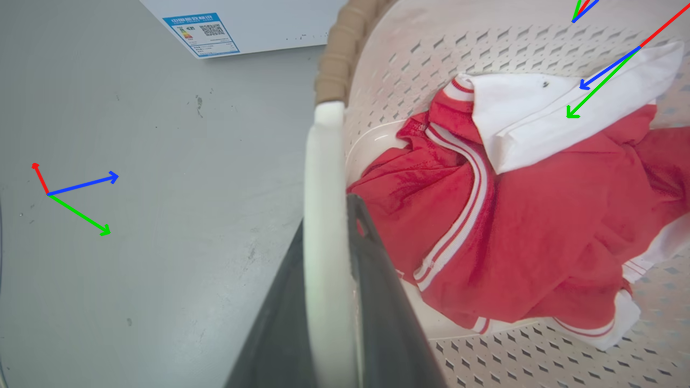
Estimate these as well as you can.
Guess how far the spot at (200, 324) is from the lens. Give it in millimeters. 432mm
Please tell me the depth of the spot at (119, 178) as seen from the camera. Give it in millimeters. 453mm
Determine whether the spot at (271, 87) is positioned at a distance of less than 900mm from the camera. Yes
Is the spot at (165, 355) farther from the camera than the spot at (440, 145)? Yes
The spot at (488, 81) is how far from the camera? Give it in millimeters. 216mm
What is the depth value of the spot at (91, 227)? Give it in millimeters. 442mm
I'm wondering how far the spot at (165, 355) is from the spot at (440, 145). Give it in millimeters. 528mm
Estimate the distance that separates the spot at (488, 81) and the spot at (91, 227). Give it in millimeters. 627mm
